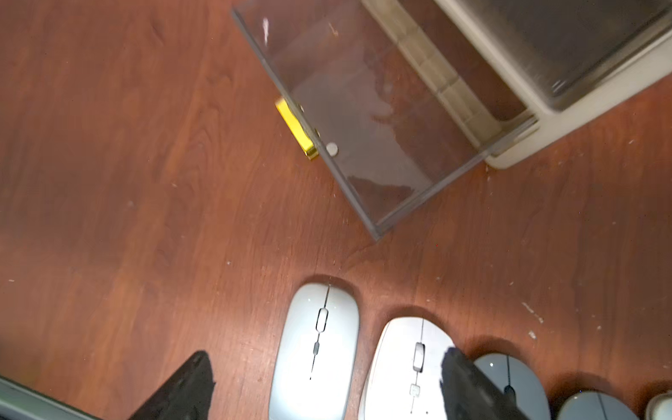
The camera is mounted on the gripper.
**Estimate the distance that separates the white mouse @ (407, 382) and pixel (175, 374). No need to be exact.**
approx. 17 cm

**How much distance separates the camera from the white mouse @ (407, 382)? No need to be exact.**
approx. 21 cm

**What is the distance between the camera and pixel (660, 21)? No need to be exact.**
approx. 11 cm

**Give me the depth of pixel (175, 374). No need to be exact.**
approx. 8 cm

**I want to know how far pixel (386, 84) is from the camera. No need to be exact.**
approx. 26 cm

